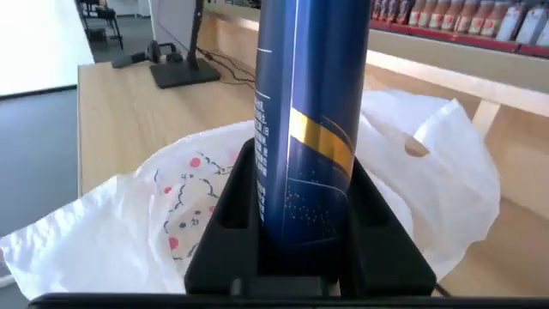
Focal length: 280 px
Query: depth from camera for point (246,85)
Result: About 86.2 centimetres.
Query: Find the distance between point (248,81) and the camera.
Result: Somewhere near 87.4 centimetres.
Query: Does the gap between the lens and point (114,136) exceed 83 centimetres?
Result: No
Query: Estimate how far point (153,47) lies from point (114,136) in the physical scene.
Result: I get 47.6 centimetres.
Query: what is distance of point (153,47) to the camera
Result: The camera is 89.6 centimetres from point (153,47).
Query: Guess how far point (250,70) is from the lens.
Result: Estimated at 91.5 centimetres.
